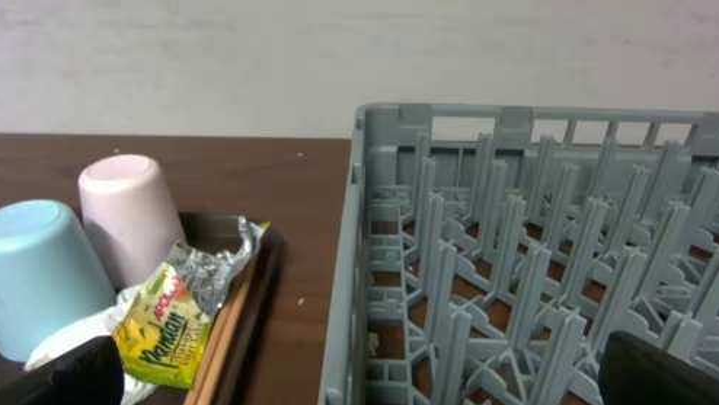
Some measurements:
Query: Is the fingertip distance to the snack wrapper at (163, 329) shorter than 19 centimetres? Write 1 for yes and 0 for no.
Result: 0
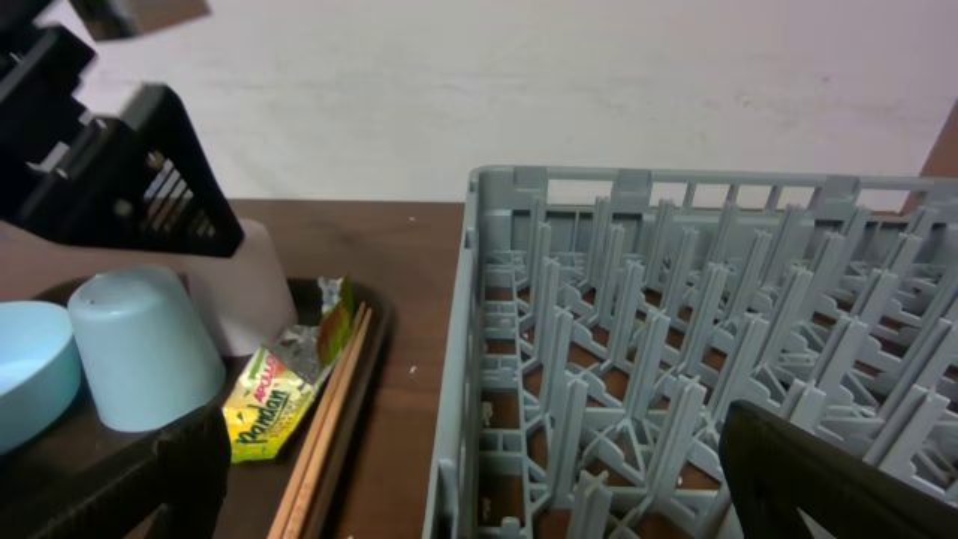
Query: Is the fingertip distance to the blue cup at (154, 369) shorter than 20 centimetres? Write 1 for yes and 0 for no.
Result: 0
